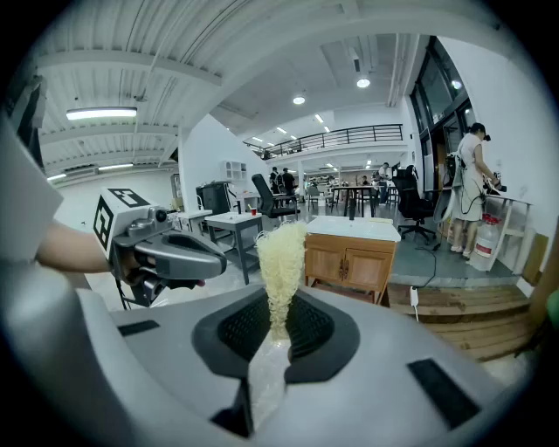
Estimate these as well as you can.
Tell me the distance from the viewpoint to point (x=206, y=208).
Options: 1.53 m | 4.95 m | 2.75 m | 0.85 m
2.75 m
Depth of point (x=178, y=125) from the viewer?
Options: 9.25 m | 18.92 m | 2.21 m | 4.52 m
2.21 m
How far does the camera sit from point (x=228, y=285)?
Options: 3.50 m | 1.42 m | 2.23 m | 5.49 m
1.42 m
